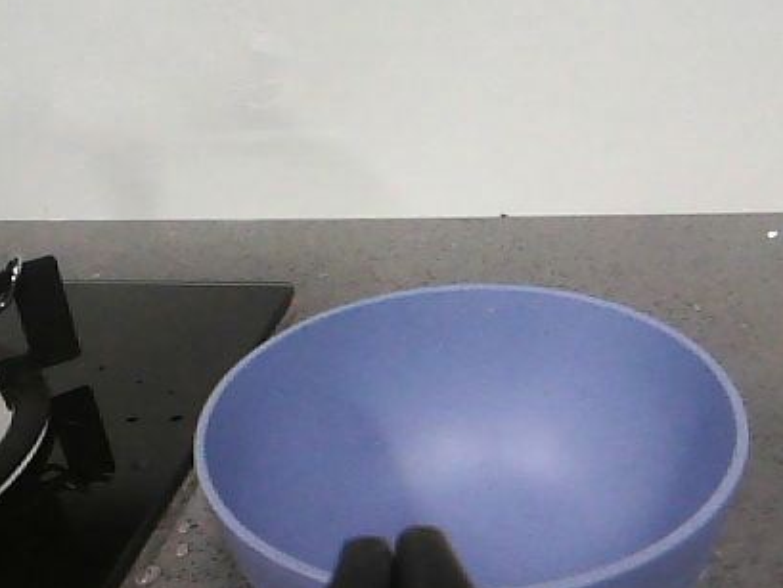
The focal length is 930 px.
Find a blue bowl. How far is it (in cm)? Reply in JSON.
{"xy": [550, 426], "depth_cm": 32.0}
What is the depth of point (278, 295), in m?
0.478
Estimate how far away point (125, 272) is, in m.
0.531
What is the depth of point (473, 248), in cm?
52.0
